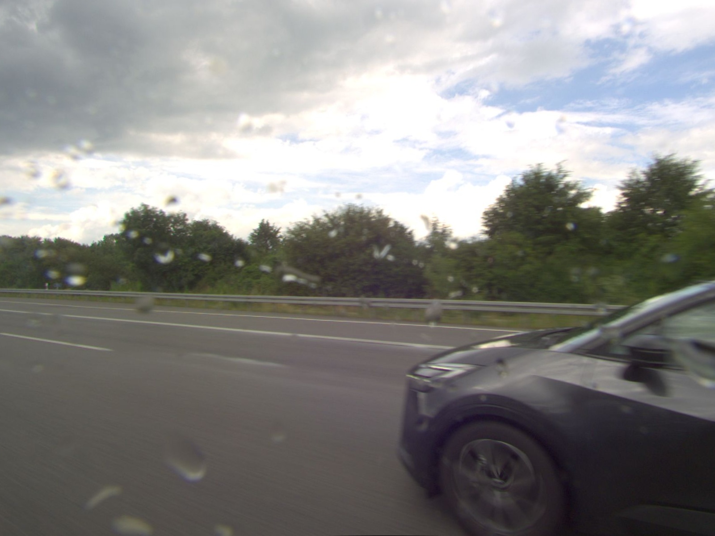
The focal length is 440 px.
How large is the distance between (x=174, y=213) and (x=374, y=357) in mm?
44434

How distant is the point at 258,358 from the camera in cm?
852

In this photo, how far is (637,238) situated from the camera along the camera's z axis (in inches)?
1119

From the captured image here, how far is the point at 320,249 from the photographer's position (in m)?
32.7

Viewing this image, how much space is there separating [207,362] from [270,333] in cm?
380

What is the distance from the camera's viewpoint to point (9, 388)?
6.35 m

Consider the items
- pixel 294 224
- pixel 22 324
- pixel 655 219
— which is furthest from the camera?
pixel 294 224

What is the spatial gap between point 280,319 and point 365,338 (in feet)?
20.2

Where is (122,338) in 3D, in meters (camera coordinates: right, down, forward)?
(-6.03, 1.75, 11.64)

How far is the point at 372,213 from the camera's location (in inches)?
1313

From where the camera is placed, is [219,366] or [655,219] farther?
[655,219]

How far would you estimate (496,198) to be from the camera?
103 ft

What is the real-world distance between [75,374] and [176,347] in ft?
9.41

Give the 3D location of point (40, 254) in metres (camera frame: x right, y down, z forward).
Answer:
(-43.79, -1.80, 63.60)

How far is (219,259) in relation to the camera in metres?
46.9

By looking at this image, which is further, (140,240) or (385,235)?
(140,240)

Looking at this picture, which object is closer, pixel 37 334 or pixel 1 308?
pixel 37 334

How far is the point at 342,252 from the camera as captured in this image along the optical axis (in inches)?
1319

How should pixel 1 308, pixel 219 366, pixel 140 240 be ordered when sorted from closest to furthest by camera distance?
pixel 219 366 → pixel 1 308 → pixel 140 240

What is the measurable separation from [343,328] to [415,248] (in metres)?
19.6

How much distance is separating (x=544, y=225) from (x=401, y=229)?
13070 millimetres

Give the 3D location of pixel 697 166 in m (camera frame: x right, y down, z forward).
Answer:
(23.00, -6.61, 28.46)

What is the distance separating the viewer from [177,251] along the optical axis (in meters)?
45.9
